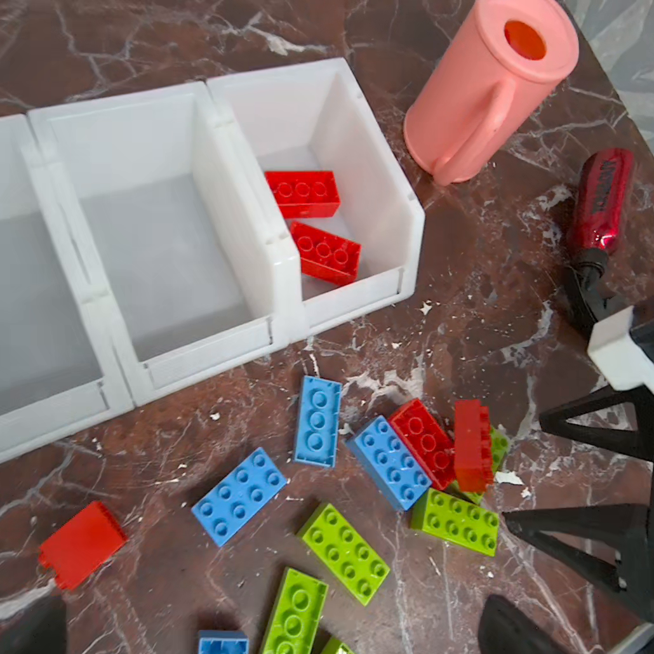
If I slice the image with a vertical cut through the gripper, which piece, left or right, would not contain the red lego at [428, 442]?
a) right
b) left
b)
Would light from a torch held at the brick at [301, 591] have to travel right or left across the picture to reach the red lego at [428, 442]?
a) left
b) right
b)
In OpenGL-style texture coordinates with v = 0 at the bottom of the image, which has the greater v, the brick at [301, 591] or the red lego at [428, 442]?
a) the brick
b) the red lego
b)
